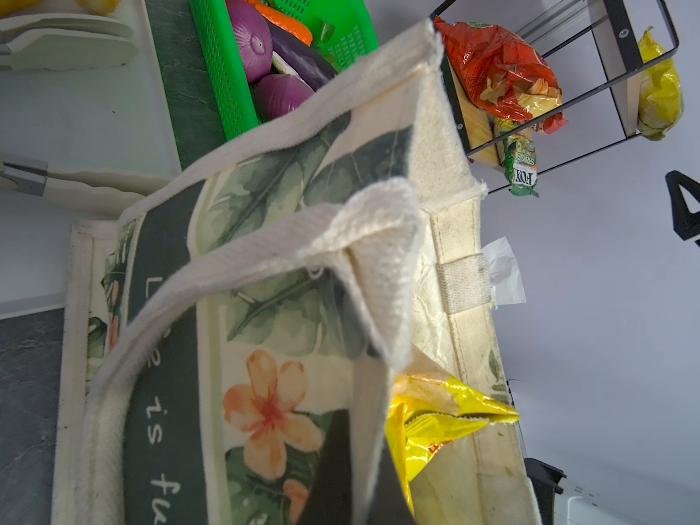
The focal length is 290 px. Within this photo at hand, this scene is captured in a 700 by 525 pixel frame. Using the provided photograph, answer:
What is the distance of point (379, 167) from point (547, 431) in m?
0.914

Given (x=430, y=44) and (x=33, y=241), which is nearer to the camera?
(x=430, y=44)

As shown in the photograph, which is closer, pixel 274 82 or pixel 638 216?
pixel 274 82

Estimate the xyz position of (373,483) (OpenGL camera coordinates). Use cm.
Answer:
(0.5, -4.3, -6.3)

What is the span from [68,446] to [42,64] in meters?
0.262

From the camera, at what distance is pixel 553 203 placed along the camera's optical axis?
0.660 meters

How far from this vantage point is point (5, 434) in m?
0.184

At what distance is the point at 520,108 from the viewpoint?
38.5 centimetres

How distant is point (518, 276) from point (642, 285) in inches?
9.00

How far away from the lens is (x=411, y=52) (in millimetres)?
76

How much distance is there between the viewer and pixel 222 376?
0.115 metres

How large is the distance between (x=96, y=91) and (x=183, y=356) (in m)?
0.263

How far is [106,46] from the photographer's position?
247 mm

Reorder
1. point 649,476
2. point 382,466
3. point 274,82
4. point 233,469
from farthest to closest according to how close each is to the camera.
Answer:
point 649,476 > point 274,82 > point 233,469 > point 382,466

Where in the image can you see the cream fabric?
(268, 254)

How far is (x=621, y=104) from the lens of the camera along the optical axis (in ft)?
1.349

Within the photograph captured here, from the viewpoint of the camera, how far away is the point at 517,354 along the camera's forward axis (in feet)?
2.459

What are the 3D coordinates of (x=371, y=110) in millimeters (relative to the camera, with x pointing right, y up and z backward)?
(6, 39, -81)
